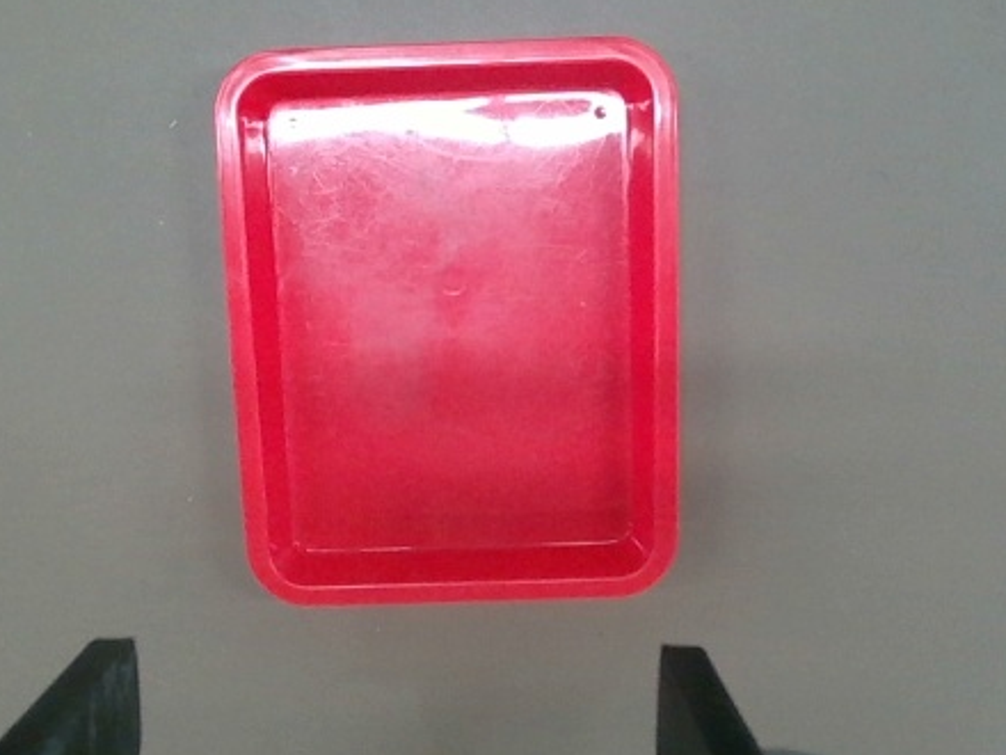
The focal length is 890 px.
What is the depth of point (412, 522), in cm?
56.8
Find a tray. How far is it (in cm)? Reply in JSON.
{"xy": [451, 213], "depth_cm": 53.9}
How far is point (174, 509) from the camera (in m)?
0.571
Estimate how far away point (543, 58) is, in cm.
50.0
